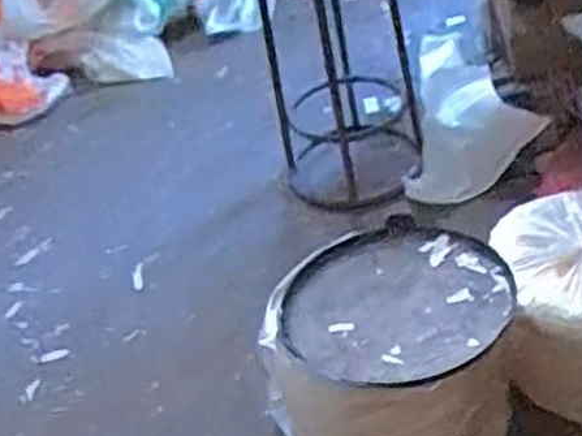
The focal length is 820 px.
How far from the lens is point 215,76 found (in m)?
2.93

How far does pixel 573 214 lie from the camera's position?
1.49 metres

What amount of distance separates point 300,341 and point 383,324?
0.472 feet

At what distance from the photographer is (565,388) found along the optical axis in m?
1.38

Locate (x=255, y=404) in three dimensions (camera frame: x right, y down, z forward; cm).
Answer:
(-6.7, 37.8, 170.0)

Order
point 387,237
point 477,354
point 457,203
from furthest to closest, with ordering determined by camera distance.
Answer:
point 457,203
point 387,237
point 477,354

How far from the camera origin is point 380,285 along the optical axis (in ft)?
4.87

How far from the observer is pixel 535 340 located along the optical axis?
133.8 cm

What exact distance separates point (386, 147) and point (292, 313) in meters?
0.85

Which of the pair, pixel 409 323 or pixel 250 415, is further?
pixel 250 415

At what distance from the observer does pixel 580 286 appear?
1.37m

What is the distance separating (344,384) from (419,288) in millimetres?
271

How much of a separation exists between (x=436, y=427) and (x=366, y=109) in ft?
4.28

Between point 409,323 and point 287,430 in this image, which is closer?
point 409,323

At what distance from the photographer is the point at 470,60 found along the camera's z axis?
222.1 centimetres

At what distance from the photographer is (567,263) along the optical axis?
1.42 metres

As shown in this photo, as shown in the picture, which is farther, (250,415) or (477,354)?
(250,415)

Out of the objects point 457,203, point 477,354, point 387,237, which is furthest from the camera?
point 457,203

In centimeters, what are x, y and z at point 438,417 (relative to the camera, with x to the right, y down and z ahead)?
(24.6, 33.5, 135.3)

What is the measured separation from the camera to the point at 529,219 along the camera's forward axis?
4.994 ft

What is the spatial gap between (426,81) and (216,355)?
88.3 cm

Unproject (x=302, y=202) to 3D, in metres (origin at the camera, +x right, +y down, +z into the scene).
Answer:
(0.037, -0.042, 2.277)

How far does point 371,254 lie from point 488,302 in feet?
0.85
